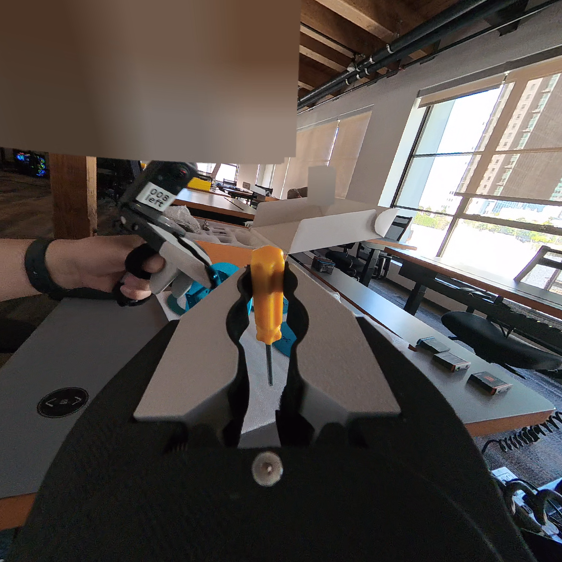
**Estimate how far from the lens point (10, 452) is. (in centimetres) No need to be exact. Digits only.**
17

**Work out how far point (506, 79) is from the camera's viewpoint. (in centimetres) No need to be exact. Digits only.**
313

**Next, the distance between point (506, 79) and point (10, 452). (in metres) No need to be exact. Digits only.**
4.70

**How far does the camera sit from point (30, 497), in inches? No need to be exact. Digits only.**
6

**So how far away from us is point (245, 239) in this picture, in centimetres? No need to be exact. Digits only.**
81

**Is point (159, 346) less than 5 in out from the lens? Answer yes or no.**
yes

